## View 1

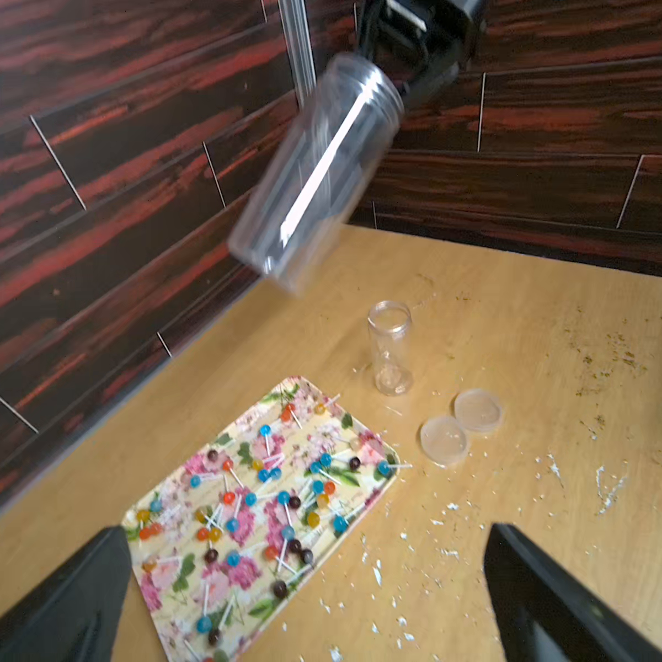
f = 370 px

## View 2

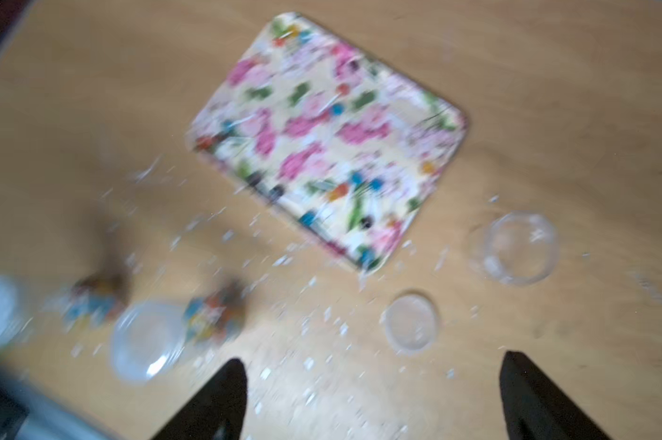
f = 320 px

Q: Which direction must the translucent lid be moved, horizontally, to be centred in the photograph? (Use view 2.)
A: right
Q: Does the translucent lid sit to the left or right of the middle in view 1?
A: right
